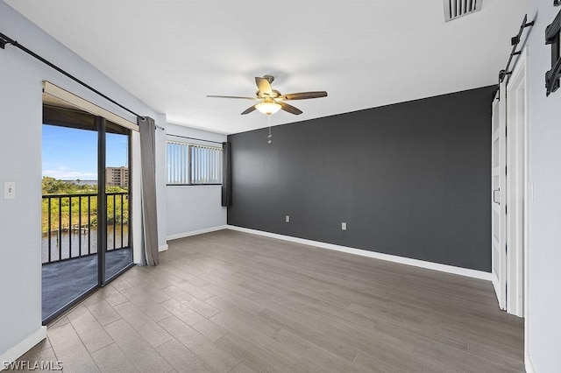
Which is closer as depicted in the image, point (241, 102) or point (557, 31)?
point (557, 31)

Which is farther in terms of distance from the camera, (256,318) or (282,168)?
(282,168)

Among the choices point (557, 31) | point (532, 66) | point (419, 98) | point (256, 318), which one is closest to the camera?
point (557, 31)

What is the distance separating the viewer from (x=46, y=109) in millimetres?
2549

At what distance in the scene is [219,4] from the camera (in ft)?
5.49

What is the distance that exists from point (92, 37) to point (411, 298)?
4.00 m

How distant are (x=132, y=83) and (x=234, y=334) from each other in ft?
10.2

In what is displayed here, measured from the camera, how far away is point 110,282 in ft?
9.92

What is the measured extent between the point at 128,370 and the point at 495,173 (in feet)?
13.3

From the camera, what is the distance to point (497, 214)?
2760 mm

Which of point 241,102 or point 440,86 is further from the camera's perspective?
point 241,102

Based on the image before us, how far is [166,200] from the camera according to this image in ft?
16.8

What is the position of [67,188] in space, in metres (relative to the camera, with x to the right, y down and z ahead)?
(-3.07, 0.03, 3.45)

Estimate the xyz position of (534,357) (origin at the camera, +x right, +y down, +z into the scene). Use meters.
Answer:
(1.57, 1.06, 1.48)

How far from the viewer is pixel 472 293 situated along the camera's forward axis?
108 inches

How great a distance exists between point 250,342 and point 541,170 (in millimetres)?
2237

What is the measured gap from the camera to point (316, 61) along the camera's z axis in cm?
249

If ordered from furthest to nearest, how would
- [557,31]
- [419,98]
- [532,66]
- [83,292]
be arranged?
[419,98] → [83,292] → [532,66] → [557,31]

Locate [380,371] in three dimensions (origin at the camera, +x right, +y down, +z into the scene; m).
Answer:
(0.68, 1.25, 1.62)

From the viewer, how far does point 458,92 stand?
10.8ft

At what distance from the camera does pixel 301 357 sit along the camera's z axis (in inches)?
68.2

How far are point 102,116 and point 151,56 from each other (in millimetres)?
1011

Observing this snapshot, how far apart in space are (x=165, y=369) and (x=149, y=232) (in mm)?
2446
